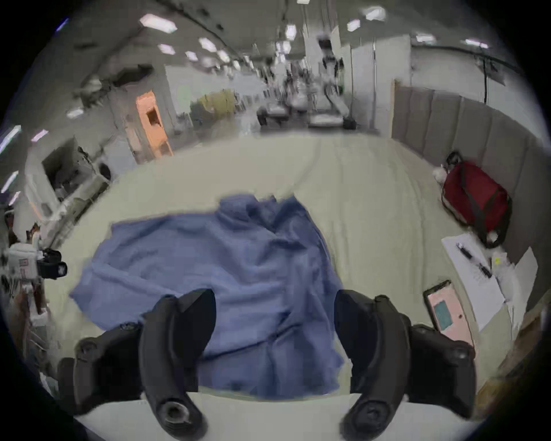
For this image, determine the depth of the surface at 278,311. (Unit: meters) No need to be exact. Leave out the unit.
0.20

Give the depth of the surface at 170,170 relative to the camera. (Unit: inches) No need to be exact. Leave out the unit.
27

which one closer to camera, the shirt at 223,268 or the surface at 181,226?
shirt at 223,268

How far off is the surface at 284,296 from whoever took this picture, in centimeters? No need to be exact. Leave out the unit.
21

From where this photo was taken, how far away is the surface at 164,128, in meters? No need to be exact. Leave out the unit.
5.17

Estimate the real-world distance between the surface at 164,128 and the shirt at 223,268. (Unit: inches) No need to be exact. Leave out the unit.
311

